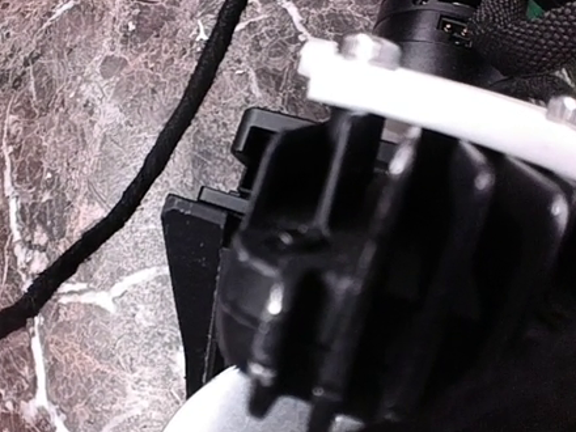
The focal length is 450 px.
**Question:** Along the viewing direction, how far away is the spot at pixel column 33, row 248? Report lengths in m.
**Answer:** 0.190

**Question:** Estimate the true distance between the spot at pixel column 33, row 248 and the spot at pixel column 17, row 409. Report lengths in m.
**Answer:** 0.075

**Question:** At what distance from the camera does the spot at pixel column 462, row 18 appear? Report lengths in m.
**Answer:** 0.113

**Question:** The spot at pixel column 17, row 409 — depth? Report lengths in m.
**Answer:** 0.164

